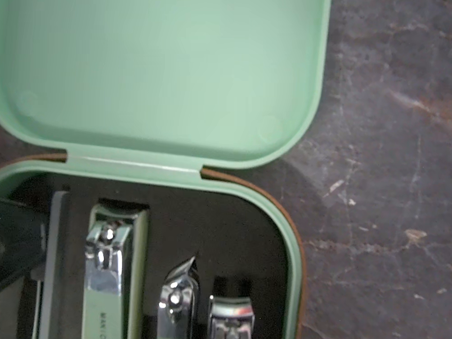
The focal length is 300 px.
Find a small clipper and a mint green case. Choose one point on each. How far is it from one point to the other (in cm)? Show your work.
Small clipper: pixel (178, 295), depth ~ 9.7 cm
Mint green case: pixel (151, 48), depth ~ 10.9 cm
Gap in the image plane ~ 8.0 cm
Depth gap = 10.9 - 9.7 = 1.2 cm
Straight-line distance = sqrt(gap in the image plane**2 + depth gap**2) = sqrt(8.0**2 + 1.2**2) = 8.1 cm
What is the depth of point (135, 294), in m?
0.102
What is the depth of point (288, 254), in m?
0.098
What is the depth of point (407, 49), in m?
0.105
